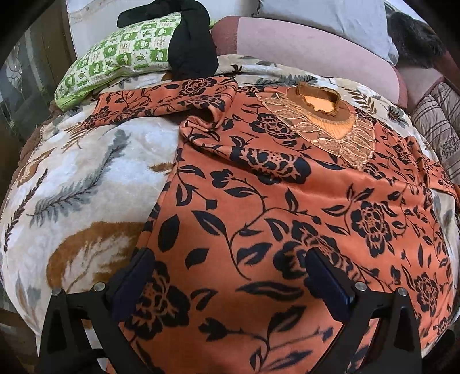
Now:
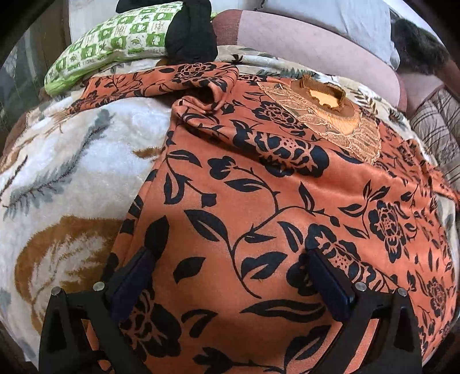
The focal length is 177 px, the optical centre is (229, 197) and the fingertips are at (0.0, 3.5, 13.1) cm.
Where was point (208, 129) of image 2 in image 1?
[209, 148]
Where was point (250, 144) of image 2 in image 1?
[243, 160]
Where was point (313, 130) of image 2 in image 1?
[305, 138]
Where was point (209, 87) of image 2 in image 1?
[209, 109]
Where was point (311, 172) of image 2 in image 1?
[296, 180]
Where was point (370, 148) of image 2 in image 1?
[362, 150]
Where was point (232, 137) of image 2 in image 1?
[228, 154]
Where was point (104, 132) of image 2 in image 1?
[122, 150]
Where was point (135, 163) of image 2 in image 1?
[152, 176]
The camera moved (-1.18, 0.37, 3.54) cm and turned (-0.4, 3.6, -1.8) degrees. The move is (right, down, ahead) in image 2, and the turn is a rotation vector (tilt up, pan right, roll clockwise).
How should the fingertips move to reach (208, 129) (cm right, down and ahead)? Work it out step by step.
Same point in image 1: (209, 148)
Lens distortion: too large to triangulate
Depth ≈ 14.1 cm
Right of the camera ≈ -1.7 cm
Down from the camera ≈ -5.7 cm
Offset = (right, down, depth) - fingertips = (-1.7, -5.7, 14.1) - (0.0, 3.5, 13.1) = (-1.7, -9.2, 1.0) cm
Is that point where the fingertips would close? no
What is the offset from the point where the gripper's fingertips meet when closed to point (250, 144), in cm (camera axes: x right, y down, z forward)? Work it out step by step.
Same point in image 1: (243, 160)
Lens distortion: small
Without the rotation = (243, 160) rotated by (0.4, -3.6, 1.8) degrees = (233, 159)
Parallax in x = 233 - 250 = -17 px
Pixels from centre = 233 - 229 = 4 px
Depth = (focal length × move right - pixels from centre × move ahead) / parallax = (177 × (-1.18) - 4 × 3.54) / (-17) = (-208.86 - 14.16) / (-17) = -223.02 / (-17) = 13.1 cm
Right of the camera ≈ 1.7 cm
Down from the camera ≈ -4.0 cm
Offset = (right, down, depth) - fingertips = (1.7, -4.0, 13.1) - (0.0, 3.5, 13.1) = (1.7, -7.5, 0.0) cm
Is that point where the fingertips would close? no
